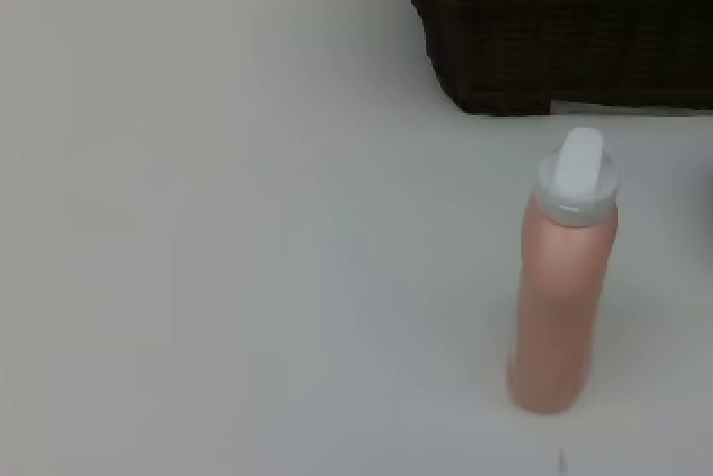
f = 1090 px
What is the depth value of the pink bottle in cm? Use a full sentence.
The camera sees the pink bottle at a depth of 36.7 cm.
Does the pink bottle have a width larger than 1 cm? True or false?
true
